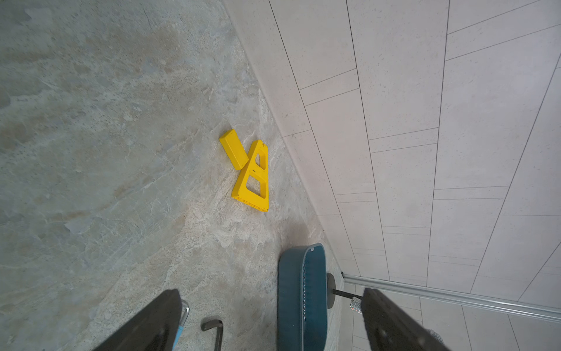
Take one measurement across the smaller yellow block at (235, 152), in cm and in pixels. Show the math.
Physical span ≈ 6.1 cm
Opposite edges: (225, 132), (243, 166)
Apparent span = √((243 - 225)² + (166 - 132)²) = 38 px
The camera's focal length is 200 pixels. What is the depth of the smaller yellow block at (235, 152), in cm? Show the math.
Depth = focal length · physical span / apparent span = 200 · 6.1 / 38 = 32.1 cm
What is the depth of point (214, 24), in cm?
32.8
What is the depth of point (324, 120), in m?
0.465
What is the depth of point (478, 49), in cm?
30.2
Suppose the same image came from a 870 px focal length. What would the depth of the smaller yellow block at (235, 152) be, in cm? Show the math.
Depth = focal length · physical span / apparent span = 870 · 6.1 / 38 = 139.7 cm
